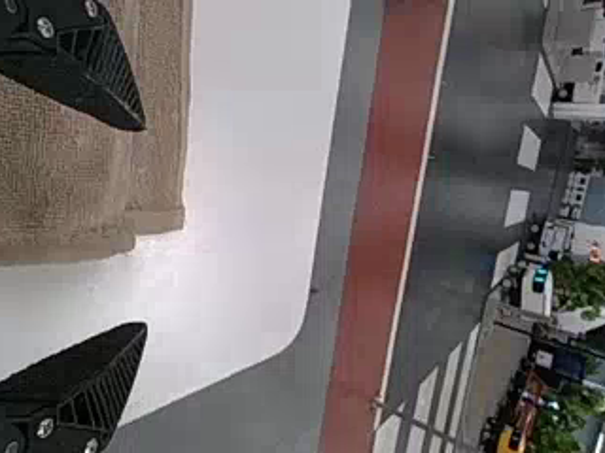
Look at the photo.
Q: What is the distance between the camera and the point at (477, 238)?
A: About 4.80 meters from the camera.
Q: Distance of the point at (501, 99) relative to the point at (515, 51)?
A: Just about 0.60 meters.
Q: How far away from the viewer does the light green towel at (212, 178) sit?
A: There isn't a light green towel in this view.
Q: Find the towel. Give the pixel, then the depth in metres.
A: (50, 170), 0.19 meters
